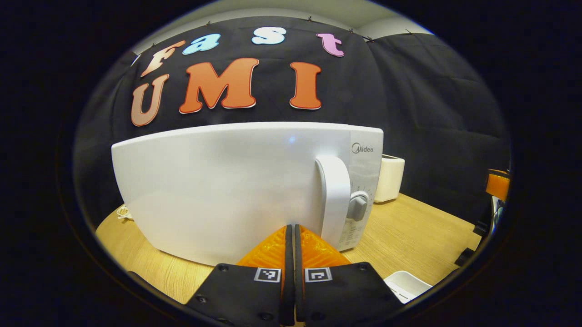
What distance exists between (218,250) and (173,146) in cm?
15.3

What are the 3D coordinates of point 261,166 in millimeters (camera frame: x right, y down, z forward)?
(-27, 2, 129)

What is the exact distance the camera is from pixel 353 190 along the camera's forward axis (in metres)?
0.162

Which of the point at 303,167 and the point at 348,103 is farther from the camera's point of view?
the point at 348,103

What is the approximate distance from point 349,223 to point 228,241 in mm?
166

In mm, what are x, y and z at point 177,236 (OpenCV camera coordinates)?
(-153, 109, 129)

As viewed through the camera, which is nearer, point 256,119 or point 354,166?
point 354,166

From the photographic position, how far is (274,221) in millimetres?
144

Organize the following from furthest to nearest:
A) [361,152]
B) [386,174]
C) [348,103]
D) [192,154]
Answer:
[348,103], [386,174], [361,152], [192,154]

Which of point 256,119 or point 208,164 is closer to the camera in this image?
point 208,164

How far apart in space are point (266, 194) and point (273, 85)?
621 mm

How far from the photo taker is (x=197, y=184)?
121 millimetres

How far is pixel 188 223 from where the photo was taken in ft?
0.419

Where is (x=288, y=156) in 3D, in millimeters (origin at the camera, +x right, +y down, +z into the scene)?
(-2, -9, 131)

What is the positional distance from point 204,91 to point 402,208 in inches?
37.22

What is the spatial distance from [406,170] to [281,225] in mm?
762

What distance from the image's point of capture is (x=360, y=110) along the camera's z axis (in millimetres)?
584

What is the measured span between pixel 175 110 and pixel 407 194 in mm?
1279

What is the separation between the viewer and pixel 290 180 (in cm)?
13.7

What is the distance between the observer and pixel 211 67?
455mm

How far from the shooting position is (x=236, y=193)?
13.0 centimetres

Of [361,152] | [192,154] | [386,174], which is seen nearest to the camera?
[192,154]

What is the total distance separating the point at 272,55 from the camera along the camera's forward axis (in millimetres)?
516
